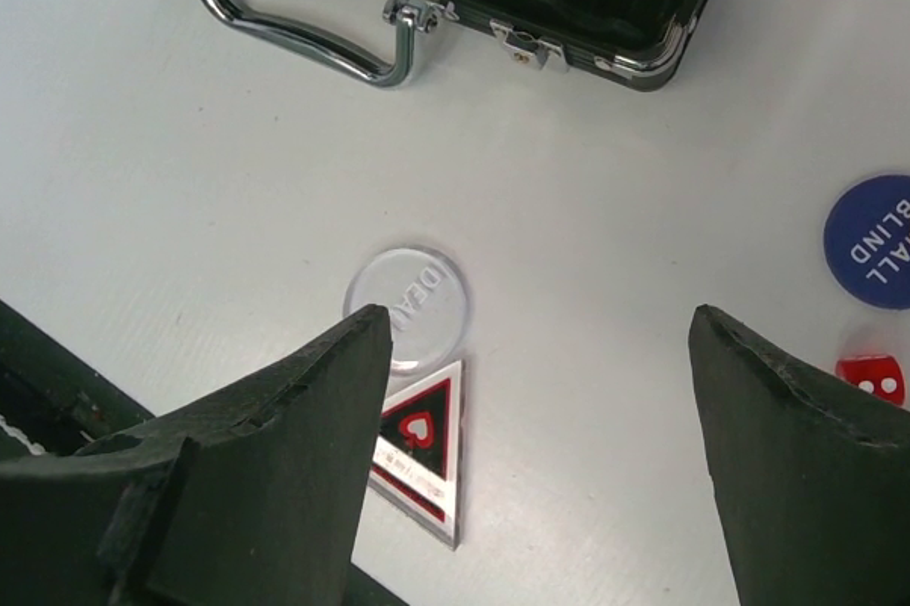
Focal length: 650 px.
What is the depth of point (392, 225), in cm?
26.5
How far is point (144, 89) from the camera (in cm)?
29.2
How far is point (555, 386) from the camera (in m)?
0.25
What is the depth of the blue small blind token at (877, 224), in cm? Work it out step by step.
True size ≈ 4.7 cm
Edges: (873, 178), (887, 309)
Size in pixels = √((887 - 873)² + (309 - 178)²) = 132 px
Distance = focal length × true size / size in pixels = 650 × 4.7 / 132 = 23.1 cm
